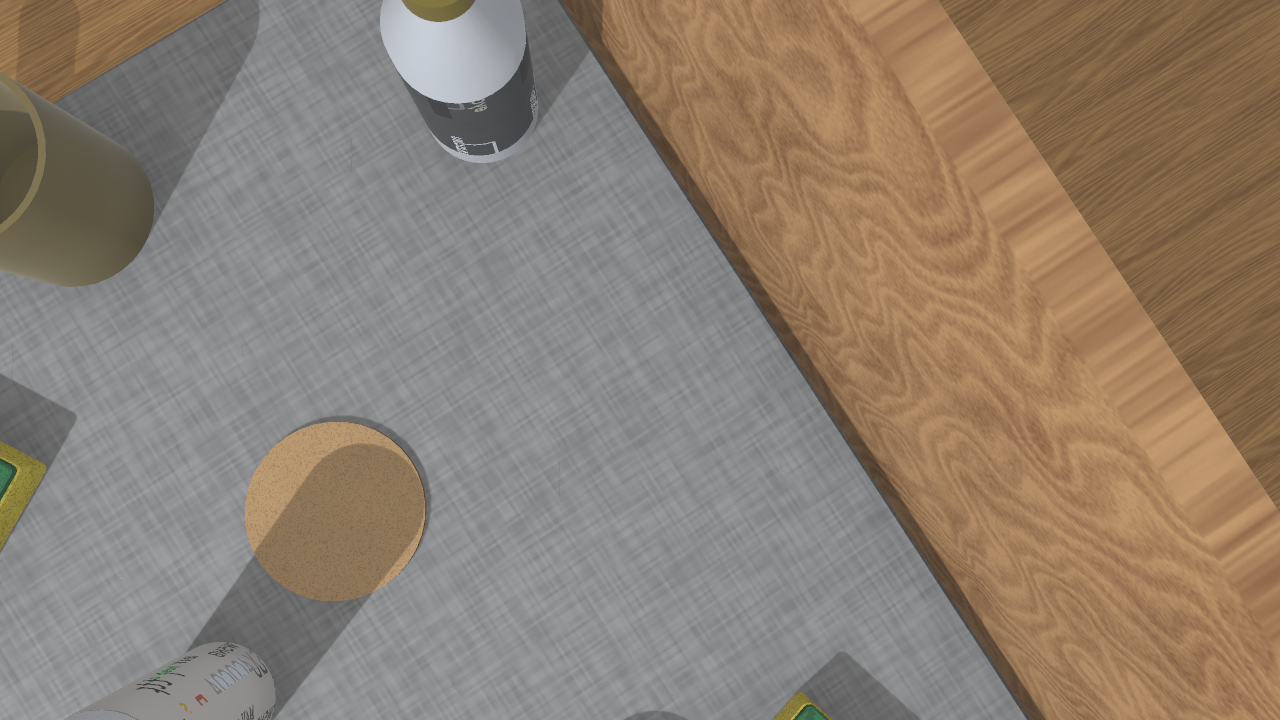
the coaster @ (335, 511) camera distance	52cm.
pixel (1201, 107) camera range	127cm.
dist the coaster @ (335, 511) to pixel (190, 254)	15cm.
